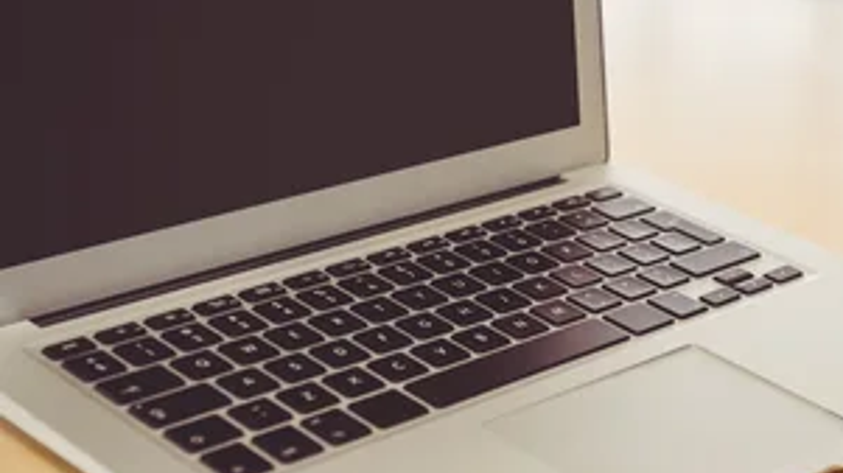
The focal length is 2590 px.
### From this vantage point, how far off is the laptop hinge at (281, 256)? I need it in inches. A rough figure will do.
45

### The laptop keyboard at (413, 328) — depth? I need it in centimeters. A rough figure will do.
109

